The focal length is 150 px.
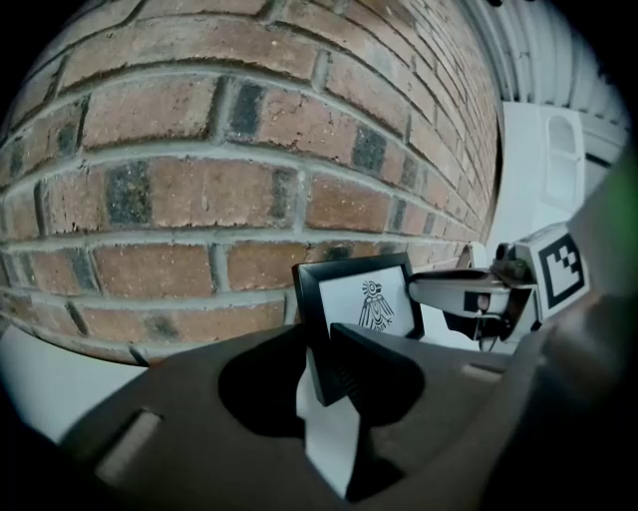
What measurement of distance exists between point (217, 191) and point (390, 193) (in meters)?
0.169

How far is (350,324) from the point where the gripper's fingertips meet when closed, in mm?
19

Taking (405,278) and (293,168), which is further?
(405,278)

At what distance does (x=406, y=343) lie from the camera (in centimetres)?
6.1

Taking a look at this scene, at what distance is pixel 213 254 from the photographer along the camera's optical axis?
0.099 metres

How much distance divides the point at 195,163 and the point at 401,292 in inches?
8.23

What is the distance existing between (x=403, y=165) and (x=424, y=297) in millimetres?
155

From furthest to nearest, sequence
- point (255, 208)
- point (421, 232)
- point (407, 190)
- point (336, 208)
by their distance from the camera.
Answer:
point (421, 232) → point (407, 190) → point (336, 208) → point (255, 208)

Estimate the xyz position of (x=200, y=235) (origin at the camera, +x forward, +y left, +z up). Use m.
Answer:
(0.090, 0.083, 0.013)

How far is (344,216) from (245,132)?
0.347ft

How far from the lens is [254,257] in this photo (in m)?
0.115

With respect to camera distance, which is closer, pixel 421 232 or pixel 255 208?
pixel 255 208

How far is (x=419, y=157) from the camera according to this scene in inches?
6.30

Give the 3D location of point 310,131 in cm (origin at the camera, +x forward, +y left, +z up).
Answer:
(9.6, 0.6, 9.3)

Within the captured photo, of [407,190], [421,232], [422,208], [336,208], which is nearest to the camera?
[336,208]

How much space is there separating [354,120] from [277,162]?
0.268 feet

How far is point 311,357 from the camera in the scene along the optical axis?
0.329ft

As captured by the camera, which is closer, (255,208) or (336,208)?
(255,208)

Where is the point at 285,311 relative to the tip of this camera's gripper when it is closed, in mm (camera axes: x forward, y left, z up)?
(41, 43, -9)

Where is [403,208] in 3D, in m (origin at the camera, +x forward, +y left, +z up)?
(0.179, -0.112, 0.060)

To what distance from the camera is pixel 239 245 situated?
106mm

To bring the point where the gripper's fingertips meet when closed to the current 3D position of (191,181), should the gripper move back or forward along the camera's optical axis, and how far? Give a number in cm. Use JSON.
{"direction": "back", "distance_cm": 3.5}

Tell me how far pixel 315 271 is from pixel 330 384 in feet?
0.302

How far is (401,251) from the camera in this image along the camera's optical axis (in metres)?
0.213

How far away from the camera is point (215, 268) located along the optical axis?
103 millimetres

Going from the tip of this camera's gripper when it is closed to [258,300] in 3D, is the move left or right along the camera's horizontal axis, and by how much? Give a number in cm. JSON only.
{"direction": "left", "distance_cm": 6.3}

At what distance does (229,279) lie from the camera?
0.111 m
